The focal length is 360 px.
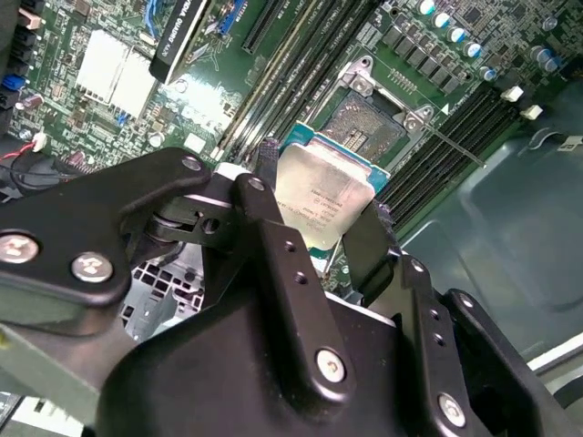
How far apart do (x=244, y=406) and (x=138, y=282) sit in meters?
0.295

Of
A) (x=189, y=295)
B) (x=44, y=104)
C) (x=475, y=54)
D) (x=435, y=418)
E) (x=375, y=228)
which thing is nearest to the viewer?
(x=435, y=418)

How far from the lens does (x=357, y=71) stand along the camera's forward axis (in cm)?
23.4

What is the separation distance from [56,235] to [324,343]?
0.168 feet

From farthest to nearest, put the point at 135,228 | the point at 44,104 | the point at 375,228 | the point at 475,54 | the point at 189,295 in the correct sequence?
the point at 189,295 > the point at 44,104 > the point at 475,54 > the point at 375,228 > the point at 135,228

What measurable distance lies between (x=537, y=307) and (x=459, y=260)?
6.7cm

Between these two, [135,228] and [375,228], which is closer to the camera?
[135,228]

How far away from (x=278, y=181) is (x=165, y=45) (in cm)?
8.9

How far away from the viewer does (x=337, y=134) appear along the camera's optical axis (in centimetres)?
25.9

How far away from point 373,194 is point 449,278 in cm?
13.3

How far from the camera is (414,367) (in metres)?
0.076

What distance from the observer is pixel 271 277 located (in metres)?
0.075

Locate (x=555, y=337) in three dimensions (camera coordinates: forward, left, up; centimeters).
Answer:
(16.3, -12.1, -5.5)

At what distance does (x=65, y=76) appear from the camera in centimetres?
24.3

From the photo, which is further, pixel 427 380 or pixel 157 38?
pixel 157 38

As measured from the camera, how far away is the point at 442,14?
21.2 centimetres

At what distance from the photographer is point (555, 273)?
18.5cm

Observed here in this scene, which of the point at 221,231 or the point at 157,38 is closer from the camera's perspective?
the point at 221,231

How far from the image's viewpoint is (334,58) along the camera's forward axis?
0.230 metres

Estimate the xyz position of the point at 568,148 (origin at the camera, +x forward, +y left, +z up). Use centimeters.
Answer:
(21.4, -16.7, 4.1)

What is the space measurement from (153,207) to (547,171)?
23.9 centimetres

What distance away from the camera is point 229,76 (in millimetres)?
241

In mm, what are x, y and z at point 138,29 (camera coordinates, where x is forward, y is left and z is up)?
(227, 96, 119)
